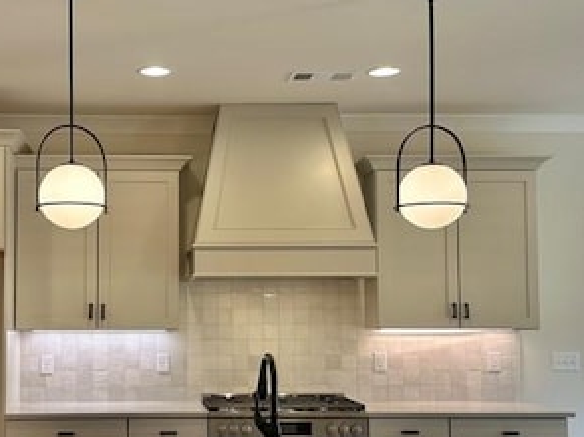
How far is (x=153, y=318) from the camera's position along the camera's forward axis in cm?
460

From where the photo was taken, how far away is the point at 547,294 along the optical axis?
531cm

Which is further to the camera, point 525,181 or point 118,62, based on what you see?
point 525,181

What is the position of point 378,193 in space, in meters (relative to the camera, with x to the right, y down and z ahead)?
(0.50, -0.14, 4.88)

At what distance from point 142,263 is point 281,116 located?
119 cm

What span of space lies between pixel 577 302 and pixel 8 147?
11.9 ft

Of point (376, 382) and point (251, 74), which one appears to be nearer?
point (251, 74)

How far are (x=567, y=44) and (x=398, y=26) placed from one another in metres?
0.89

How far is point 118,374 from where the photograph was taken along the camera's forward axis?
481cm

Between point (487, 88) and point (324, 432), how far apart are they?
2.10 meters

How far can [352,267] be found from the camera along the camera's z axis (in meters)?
4.66

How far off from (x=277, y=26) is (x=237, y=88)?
96 centimetres

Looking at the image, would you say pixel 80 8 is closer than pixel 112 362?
Yes

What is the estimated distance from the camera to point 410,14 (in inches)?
135

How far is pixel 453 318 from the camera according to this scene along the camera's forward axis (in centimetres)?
488

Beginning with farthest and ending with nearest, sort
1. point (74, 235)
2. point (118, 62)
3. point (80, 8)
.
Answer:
1. point (74, 235)
2. point (118, 62)
3. point (80, 8)

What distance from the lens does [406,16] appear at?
344cm

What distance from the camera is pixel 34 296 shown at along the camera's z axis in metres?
4.46

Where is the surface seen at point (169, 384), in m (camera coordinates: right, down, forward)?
(-0.76, 1.04, 4.87)

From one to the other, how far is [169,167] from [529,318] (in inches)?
91.1

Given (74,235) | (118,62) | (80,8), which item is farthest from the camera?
(74,235)

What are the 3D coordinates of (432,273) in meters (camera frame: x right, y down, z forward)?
(0.81, 0.33, 4.88)

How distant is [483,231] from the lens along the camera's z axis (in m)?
4.96
